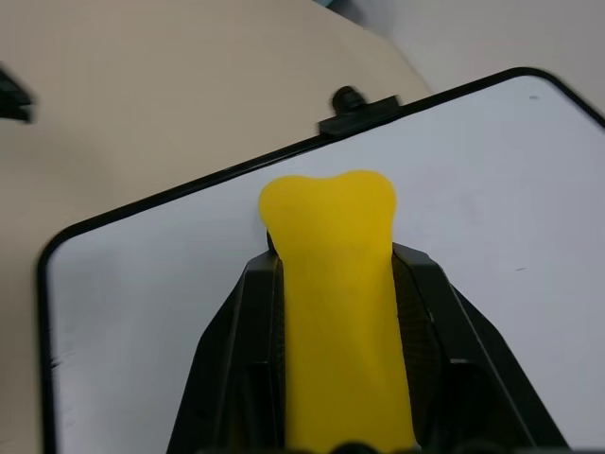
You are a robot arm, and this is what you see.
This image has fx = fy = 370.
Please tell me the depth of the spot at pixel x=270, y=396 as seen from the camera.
6 centimeters
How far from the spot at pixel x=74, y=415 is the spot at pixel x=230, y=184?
8 centimeters
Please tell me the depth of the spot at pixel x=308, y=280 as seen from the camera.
9 centimeters
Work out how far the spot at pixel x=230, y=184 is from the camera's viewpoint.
12 centimeters
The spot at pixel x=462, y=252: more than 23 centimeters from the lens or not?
no
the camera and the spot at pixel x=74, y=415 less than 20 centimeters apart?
yes
